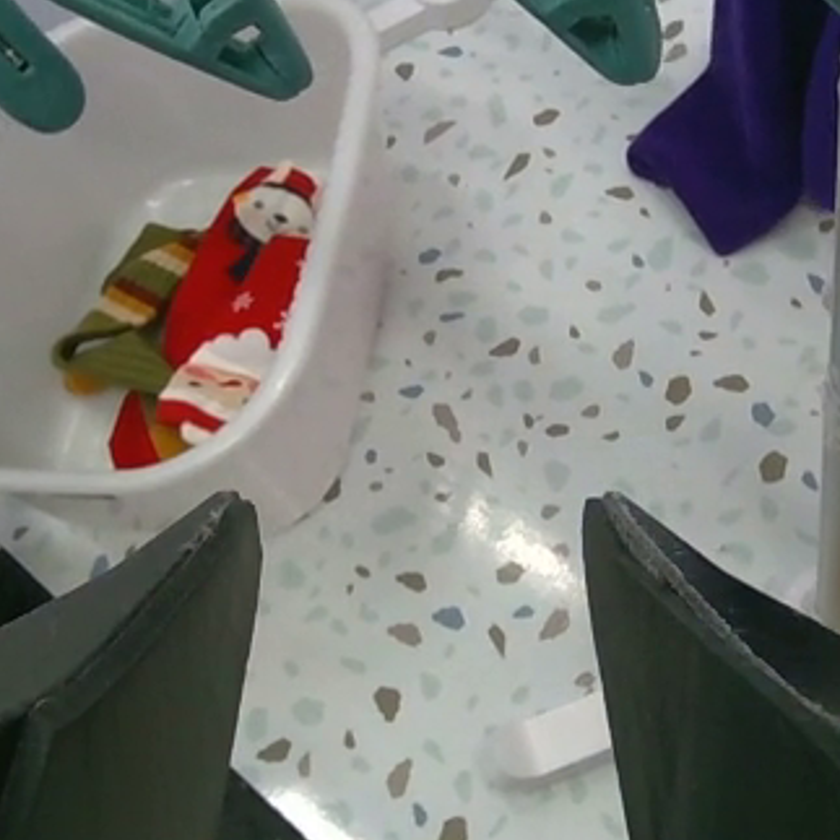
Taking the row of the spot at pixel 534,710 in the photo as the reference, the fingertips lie above it.
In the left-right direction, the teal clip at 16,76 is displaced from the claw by 7.2 centimetres to the left.
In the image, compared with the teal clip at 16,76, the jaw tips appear lower.
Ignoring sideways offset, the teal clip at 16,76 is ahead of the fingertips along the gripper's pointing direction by 7.8 centimetres.
